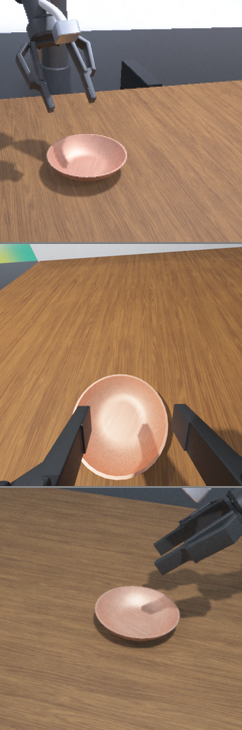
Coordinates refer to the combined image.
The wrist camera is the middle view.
- camera depth of the bowl at <123, 426>: 19.2 centimetres
- depth reading for the surface at <87, 469>: 16.9 centimetres
- estimated depth of the surface at <219, 373>: 23.5 centimetres
- the surface at <61, 358> camera distance: 28.6 centimetres
